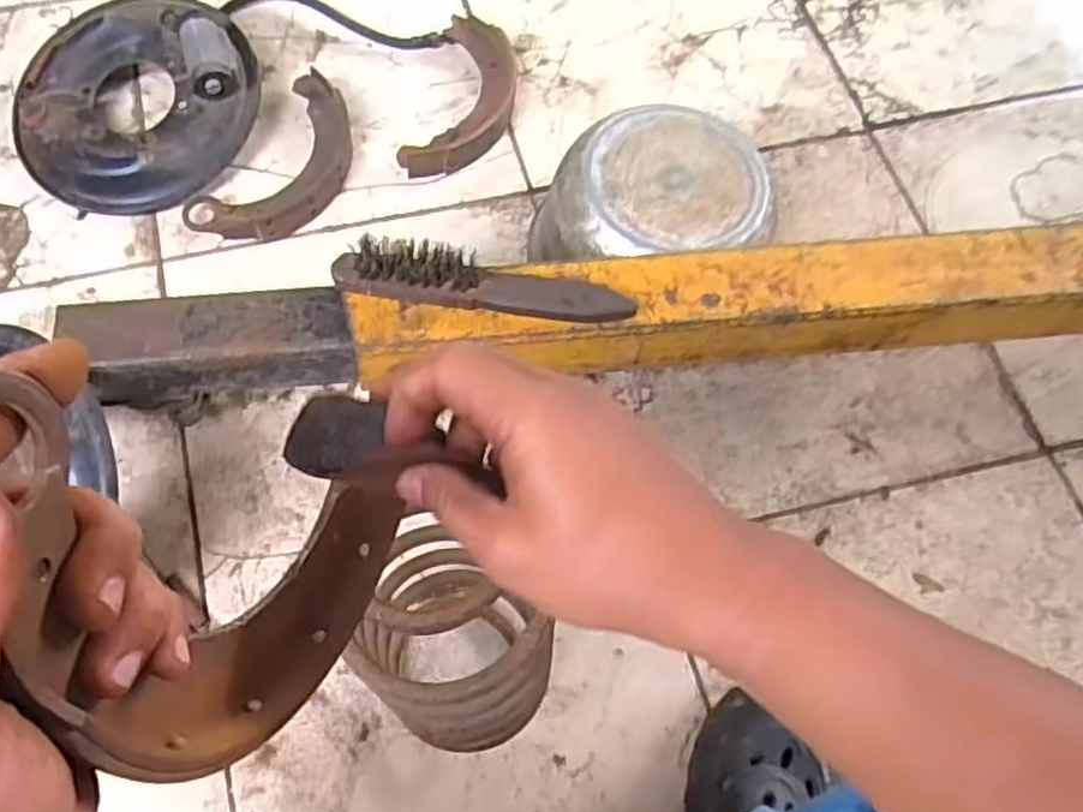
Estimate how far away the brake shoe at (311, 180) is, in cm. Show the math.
Edge pixels: (327, 80), (192, 231)
True size parallel to the image plane ≈ 21.8 cm
Apparent size = √((327 - 192)² + (231 - 80)²) = 203 px
Focal length ≈ 820 px
Distance = focal length × true size / apparent size = 820 × 21.8 / 203 = 88.1 cm
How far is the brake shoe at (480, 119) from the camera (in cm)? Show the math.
Edge pixels: (476, 17), (413, 177)
True size parallel to the image plane ≈ 19.3 cm
Apparent size = √((476 - 413)² + (177 - 17)²) = 172 px
Distance = focal length × true size / apparent size = 820 × 19.3 / 172 = 92.0 cm
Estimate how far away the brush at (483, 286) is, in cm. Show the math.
Edge pixels: (332, 263), (634, 300)
True size parallel to the image plane ≈ 23.5 cm
Apparent size = √((634 - 332)² + (300 - 263)²) = 304 px
Distance = focal length × true size / apparent size = 820 × 23.5 / 304 = 63.4 cm
